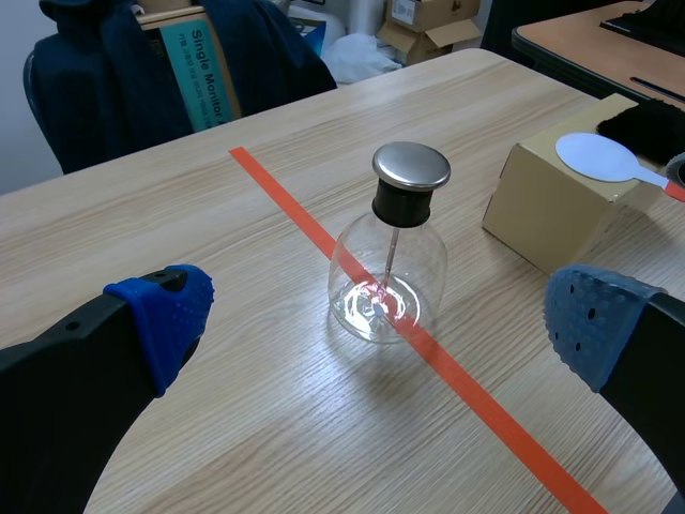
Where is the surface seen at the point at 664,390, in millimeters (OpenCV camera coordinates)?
(59, 23, 77)

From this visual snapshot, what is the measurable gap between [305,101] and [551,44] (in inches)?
19.97

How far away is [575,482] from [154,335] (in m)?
0.31

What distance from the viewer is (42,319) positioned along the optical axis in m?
0.36

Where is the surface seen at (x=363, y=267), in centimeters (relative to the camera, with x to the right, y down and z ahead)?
(1.3, 0.1, 30.7)

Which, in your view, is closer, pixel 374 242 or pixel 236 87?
pixel 374 242

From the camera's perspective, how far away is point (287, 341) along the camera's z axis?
13.84 inches

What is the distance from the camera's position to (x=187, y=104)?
584 millimetres

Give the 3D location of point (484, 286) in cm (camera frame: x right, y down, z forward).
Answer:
(13.1, 1.9, 39.9)

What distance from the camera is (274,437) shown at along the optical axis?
30.1cm

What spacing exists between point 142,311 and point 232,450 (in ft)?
0.80

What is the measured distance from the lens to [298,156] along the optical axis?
0.52 m

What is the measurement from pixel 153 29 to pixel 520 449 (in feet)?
1.98

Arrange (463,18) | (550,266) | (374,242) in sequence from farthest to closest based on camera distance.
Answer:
(463,18)
(550,266)
(374,242)

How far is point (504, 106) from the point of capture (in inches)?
24.57

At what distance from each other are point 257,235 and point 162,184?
14.3 centimetres

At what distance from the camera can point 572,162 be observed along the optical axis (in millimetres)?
352

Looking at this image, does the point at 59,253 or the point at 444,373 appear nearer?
the point at 444,373

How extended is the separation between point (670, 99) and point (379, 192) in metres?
0.65

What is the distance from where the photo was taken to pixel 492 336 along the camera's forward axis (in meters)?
0.36

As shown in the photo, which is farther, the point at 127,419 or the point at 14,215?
the point at 14,215

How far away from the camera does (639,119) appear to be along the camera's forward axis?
1.268ft

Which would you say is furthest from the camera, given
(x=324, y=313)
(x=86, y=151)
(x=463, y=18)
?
(x=463, y=18)
